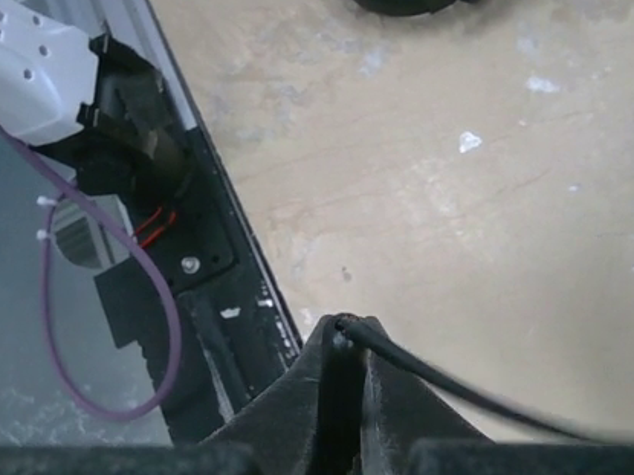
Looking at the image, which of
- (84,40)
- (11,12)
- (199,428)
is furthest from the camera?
(199,428)

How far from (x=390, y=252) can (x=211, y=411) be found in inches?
6.91

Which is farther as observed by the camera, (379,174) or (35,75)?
(379,174)

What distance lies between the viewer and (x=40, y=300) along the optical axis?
557 millimetres

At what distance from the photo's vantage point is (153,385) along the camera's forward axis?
1.662ft

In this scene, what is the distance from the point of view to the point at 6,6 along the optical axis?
0.374 meters

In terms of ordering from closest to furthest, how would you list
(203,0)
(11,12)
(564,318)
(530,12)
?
(11,12)
(564,318)
(530,12)
(203,0)

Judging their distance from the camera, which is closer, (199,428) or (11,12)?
(11,12)

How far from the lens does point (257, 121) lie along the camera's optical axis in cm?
56.2

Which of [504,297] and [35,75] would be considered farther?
[504,297]

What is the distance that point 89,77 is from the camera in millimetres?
411

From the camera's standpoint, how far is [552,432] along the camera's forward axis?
0.424 m

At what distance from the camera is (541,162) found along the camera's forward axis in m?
0.482

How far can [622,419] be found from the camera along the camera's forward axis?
41.4 centimetres

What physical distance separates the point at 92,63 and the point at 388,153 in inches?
8.76

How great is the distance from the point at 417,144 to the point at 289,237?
123mm

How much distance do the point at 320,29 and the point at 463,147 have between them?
16.8 centimetres

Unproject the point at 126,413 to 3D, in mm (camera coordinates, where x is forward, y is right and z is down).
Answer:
(500, -142, 132)

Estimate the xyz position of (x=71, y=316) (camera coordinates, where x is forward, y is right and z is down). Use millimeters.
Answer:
(544, -197, 65)

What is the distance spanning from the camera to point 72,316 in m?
0.544

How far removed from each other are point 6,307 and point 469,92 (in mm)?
416

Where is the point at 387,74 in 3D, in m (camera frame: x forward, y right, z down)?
(0.540, 0.058, -0.132)

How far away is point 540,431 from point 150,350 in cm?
29.2
